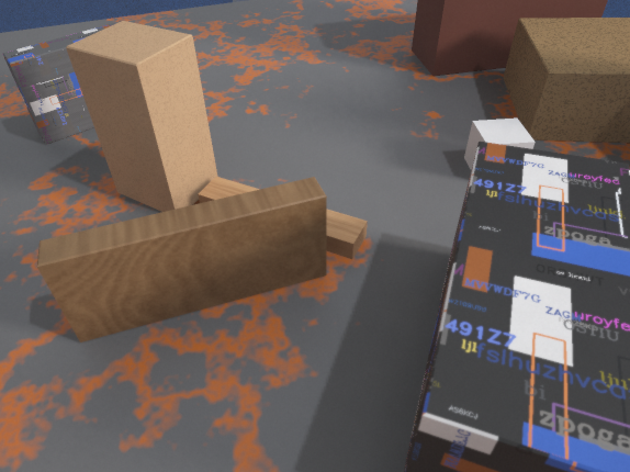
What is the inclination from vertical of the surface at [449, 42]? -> ~0°
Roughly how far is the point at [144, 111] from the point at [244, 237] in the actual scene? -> ~10.2 cm
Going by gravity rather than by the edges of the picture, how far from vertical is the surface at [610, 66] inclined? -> ~90°
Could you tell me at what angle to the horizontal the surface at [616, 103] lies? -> ~90°
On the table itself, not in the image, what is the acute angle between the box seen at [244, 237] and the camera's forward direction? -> ~71°
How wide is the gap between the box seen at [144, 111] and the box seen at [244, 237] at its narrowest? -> ~6.7 cm
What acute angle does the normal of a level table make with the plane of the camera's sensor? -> ~43°
